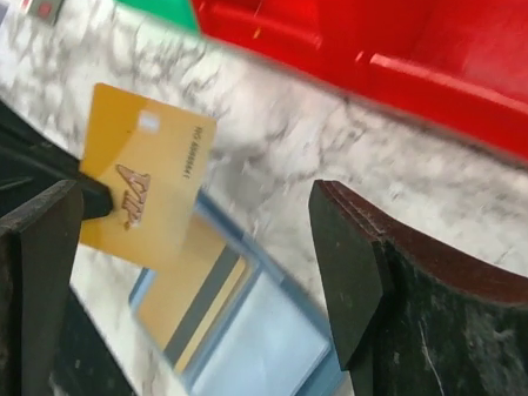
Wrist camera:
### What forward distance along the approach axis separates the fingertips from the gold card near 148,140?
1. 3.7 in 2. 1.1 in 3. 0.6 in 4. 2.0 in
4. 2.0 in

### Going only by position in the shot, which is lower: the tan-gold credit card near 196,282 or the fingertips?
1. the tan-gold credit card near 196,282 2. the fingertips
1. the tan-gold credit card near 196,282

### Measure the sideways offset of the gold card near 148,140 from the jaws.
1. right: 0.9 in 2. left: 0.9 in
2. left: 0.9 in

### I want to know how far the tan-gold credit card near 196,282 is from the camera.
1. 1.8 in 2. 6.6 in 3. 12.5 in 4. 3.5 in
3. 12.5 in

